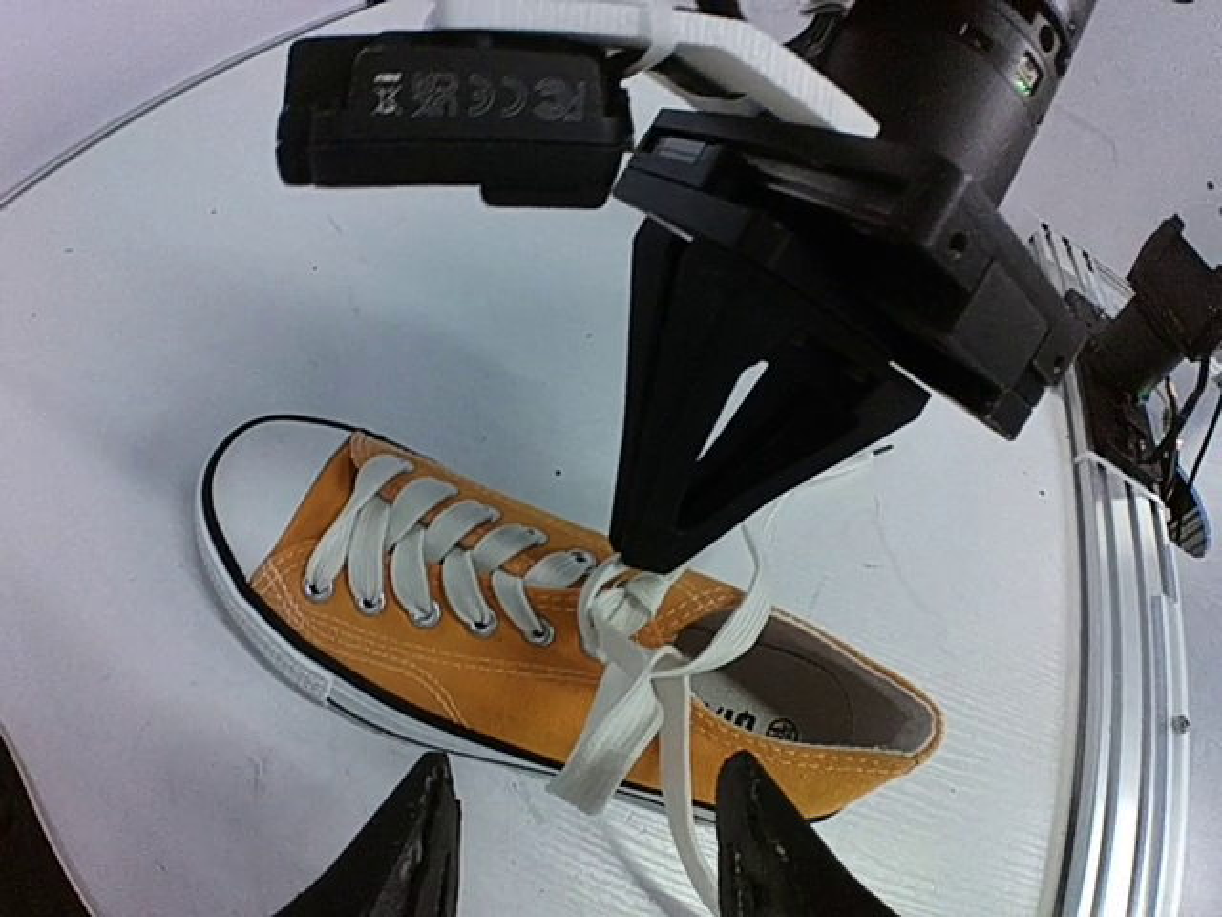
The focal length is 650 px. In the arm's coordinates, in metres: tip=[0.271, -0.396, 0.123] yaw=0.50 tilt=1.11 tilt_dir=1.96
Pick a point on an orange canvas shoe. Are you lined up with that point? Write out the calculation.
Orange canvas shoe: at (426, 602)
Where the gripper would land, going straight down: (518, 824)
Offset right in the image ≈ -0.034 m
Offset up in the image ≈ 0.056 m
Image right, in the arm's axes = (cos(yaw), sin(yaw)) = (cos(0.50), sin(0.50)) = (0.878, 0.479)
Image up, in the arm's axes = (-sin(yaw), cos(yaw)) = (-0.479, 0.878)
Move = offset right · image right + offset up · image up = -0.034 · (0.878, 0.479) + 0.056 · (-0.479, 0.878) = (-0.057, 0.033) m
Target = tip + move = (0.271, -0.396) + (-0.057, 0.033) = (0.214, -0.363) m
Distance to move = √((-0.057)² + 0.033²) = 0.066 m
Lined up (within 0.02 m)? 0.066 ≥ 0.02, so no
